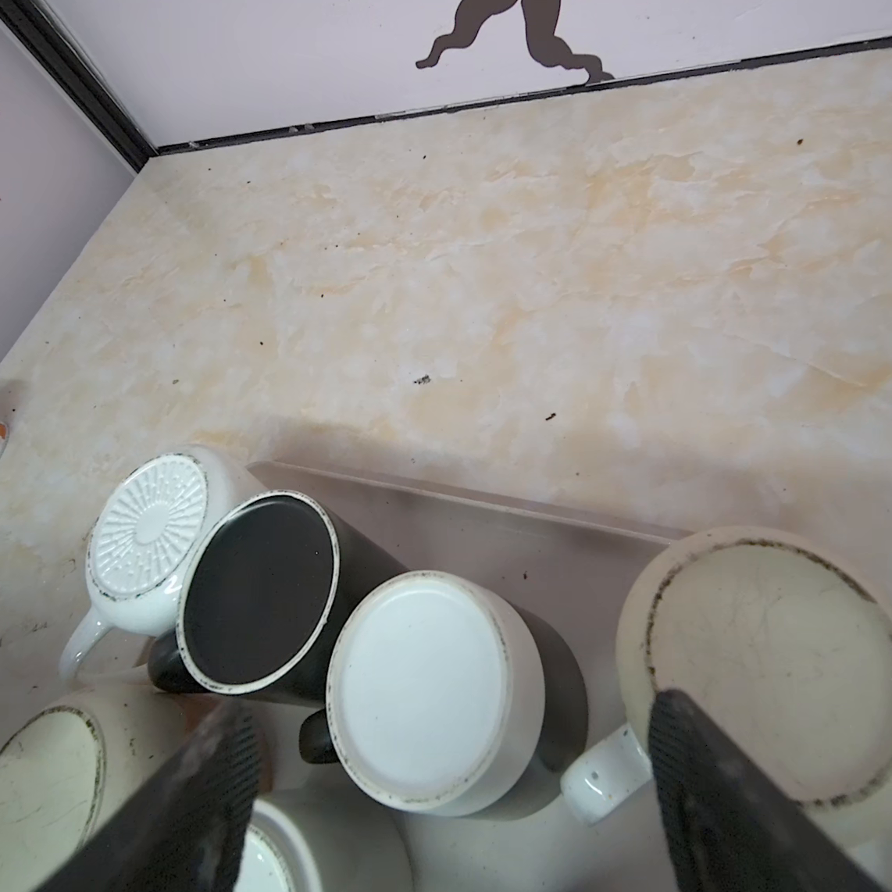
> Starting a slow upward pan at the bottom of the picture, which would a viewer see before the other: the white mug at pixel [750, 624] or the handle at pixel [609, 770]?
The handle
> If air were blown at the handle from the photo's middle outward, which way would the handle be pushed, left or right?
Right
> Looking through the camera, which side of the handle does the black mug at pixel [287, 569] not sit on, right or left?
Right
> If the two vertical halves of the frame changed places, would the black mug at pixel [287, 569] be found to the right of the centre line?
Yes
